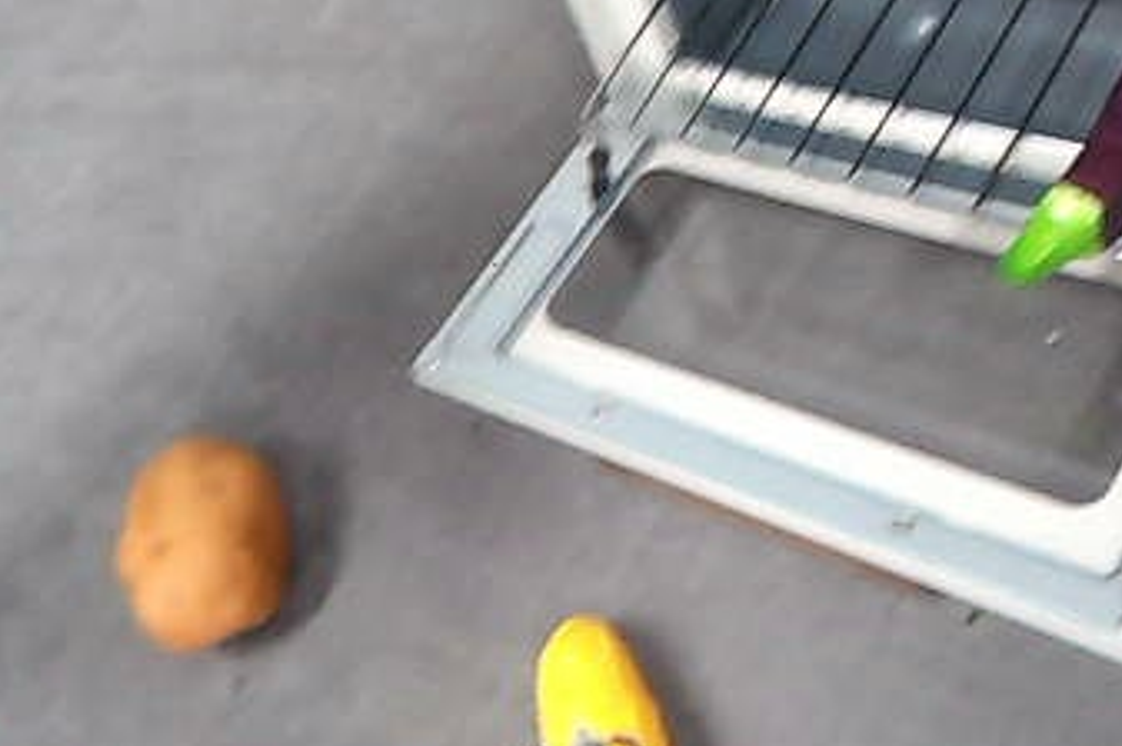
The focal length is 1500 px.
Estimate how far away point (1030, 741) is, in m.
0.483
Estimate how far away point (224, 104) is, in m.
0.762
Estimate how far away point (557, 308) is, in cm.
63.2
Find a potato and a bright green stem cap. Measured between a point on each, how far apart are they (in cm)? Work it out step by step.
Potato: at (201, 544), depth ≈ 55.9 cm
Bright green stem cap: at (1060, 234), depth ≈ 45.6 cm
Gap across the image ≈ 30.2 cm
Depth gap = 55.9 − 45.6 = 10.3 cm
Straight-line distance = √(gap across the image² + depth gap²) = √(30.2² + 10.3²) = 31.9 cm
